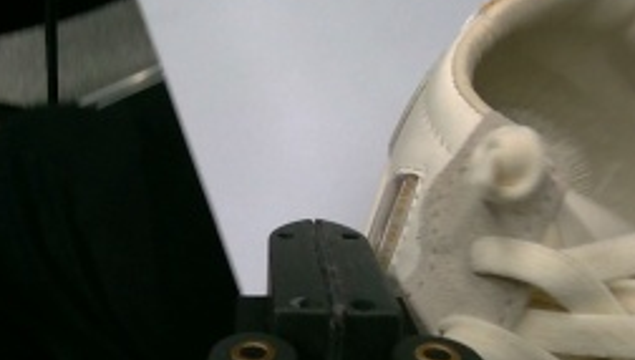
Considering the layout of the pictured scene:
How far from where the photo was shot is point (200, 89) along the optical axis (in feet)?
0.74

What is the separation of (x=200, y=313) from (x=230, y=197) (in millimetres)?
121

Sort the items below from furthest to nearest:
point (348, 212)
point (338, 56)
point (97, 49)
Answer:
point (97, 49) → point (338, 56) → point (348, 212)

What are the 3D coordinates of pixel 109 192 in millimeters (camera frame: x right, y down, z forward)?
(-117, 7, 299)

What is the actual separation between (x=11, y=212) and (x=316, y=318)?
10.55 inches

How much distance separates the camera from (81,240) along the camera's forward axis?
0.935 feet

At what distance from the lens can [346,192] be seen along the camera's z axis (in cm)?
18.2

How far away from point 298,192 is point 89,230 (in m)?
0.16

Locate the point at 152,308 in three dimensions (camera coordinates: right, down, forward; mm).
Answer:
(-87, 68, 278)

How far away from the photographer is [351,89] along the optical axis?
0.682ft

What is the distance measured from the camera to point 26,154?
30.9 cm

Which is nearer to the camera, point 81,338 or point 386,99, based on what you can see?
point 386,99

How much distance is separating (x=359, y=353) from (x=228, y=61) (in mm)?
176

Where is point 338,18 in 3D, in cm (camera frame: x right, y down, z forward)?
(0.8, -6.6, 23.3)

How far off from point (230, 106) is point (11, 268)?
0.512 ft

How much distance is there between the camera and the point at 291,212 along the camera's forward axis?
0.594 ft

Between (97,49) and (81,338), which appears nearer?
(81,338)

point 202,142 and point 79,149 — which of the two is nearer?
point 202,142

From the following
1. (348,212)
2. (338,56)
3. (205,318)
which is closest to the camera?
(348,212)

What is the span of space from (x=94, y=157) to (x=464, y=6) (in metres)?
0.21

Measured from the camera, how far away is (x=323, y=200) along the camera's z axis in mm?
182

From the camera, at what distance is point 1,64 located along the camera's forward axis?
53.54 inches

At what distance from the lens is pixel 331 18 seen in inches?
9.21
